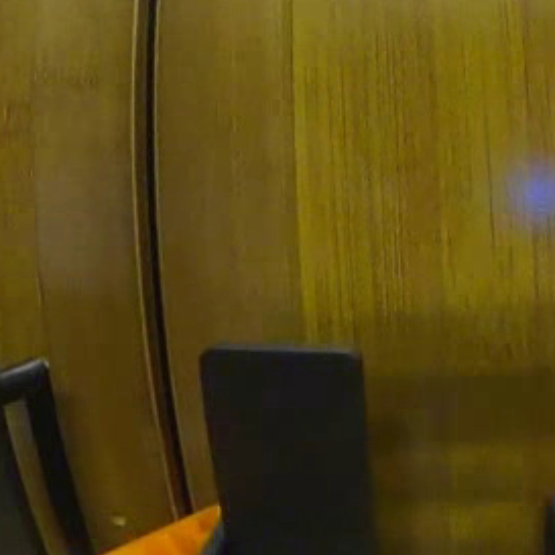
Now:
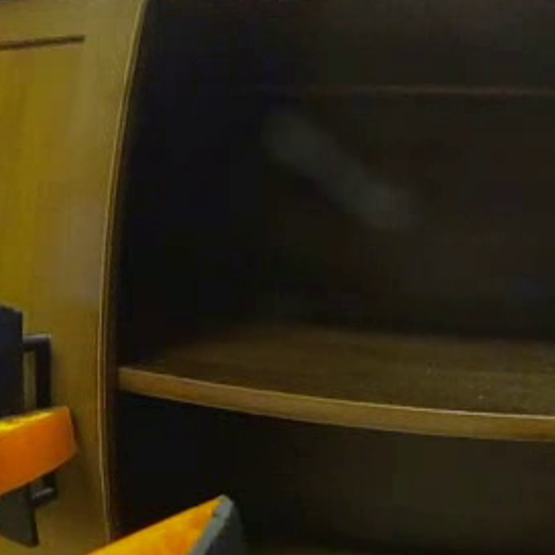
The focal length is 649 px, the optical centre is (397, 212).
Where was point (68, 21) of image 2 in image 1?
out of view
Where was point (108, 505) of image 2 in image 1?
out of view
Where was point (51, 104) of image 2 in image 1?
out of view
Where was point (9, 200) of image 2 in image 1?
out of view
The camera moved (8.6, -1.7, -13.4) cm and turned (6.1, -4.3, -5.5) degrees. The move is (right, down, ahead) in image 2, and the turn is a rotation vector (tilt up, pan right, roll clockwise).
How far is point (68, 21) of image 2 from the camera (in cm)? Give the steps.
In image 1: out of view, so can't triangulate
Depth ≈ 30.1 cm
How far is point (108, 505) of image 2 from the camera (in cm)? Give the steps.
In image 1: out of view, so can't triangulate
Depth ≈ 27.4 cm
